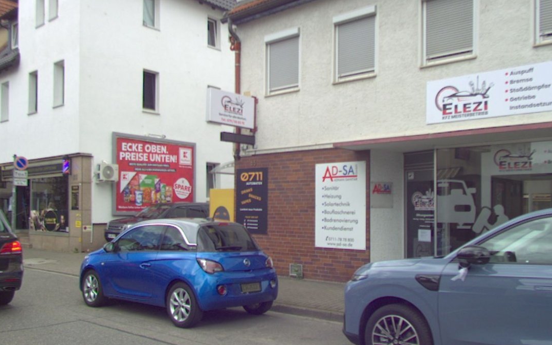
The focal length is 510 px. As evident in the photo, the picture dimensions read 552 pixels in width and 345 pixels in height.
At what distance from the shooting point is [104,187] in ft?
56.9

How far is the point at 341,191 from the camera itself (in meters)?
10.3

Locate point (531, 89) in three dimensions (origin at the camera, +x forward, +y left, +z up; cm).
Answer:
(823, -401, 126)

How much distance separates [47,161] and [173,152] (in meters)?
4.54

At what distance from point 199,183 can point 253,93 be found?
932 cm

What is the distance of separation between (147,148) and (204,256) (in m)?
12.6

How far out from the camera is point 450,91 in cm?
904

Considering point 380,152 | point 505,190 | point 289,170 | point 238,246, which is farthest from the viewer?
point 505,190

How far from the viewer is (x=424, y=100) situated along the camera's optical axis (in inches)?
368

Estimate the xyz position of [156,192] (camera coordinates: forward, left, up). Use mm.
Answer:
(18940, 4459, -724)

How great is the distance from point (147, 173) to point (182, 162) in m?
1.75

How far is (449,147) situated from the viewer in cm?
959

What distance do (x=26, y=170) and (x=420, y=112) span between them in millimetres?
12452

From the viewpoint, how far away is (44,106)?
60.3 ft

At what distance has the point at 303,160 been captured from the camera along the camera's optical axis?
36.1ft

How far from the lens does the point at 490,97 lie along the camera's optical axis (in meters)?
8.63

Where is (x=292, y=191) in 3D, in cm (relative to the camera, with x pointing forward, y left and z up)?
(1113, -34, -40)

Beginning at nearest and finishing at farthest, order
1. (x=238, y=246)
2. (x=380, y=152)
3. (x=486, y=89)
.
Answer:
1. (x=238, y=246)
2. (x=486, y=89)
3. (x=380, y=152)

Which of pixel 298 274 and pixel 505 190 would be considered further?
pixel 505 190

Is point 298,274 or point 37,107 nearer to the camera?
point 298,274

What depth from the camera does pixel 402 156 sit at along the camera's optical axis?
1051 cm

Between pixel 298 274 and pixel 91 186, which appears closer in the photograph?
pixel 298 274

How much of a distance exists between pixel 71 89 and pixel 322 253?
36.4ft
